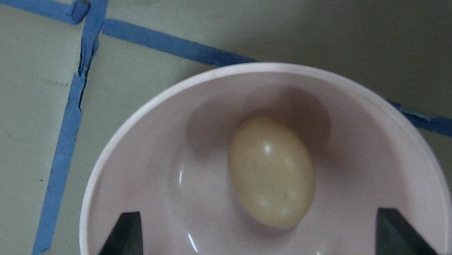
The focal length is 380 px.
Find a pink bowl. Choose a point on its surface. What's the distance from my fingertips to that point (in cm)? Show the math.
Where the fingertips would meet: pixel (255, 220), depth ~ 16.0 cm
Pink bowl: pixel (160, 168), depth ~ 19.0 cm
Forward = object depth - fingertip depth = 19.0 - 16.0 = 3.0 cm
Right of the fingertips ~ -4.5 cm
Down from the fingertips ~ -1.5 cm
Distance = sqrt(forward**2 + right**2 + down**2) = sqrt(3.0**2 + (-4.5)**2 + (-1.5)**2) = 5.6 cm
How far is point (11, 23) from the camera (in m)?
0.195
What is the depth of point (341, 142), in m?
0.190
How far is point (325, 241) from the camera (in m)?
0.200
